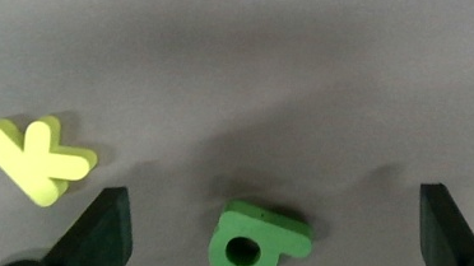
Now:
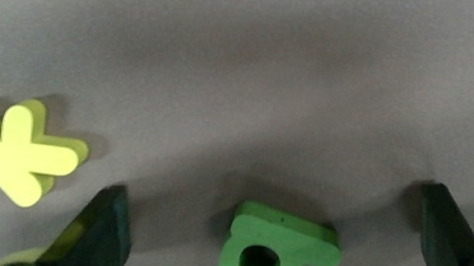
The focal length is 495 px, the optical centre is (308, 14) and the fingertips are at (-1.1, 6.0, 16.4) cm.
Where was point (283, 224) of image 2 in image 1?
[263, 219]
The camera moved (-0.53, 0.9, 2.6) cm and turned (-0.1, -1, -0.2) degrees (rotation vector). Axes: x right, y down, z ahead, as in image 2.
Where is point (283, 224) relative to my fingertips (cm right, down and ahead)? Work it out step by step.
In image 1: (263, 219)
Lens distortion: small
Without the rotation = (263, 219) rotated by (0.1, 1, 0.2) degrees = (271, 218)
Disparity in x = 271 - 283 = -12 px
Pixels from centre = 271 - 308 = -37 px
Depth = (focal length × move right - pixels from centre × move ahead) / disparity = (495 × (-0.53) - (-37) × 2.6) / (-12) = (-262.35 - (-96.2)) / (-12) = -166.15 / (-12) = 13.8 cm
Right of the camera = (x - centre x) × depth / focal length = (283 - 308) × 13.8 / 495 = -0.7 cm
Down from the camera = (y - centre y) × depth / focal length = (224 - 14) × 13.8 / 495 = 5.9 cm
Offset = (right, down, depth) - fingertips = (-0.7, 5.9, 13.8) - (-1.1, 6.0, 16.4) = (0.4, -0.1, -2.6) cm
Between the fingers? maybe
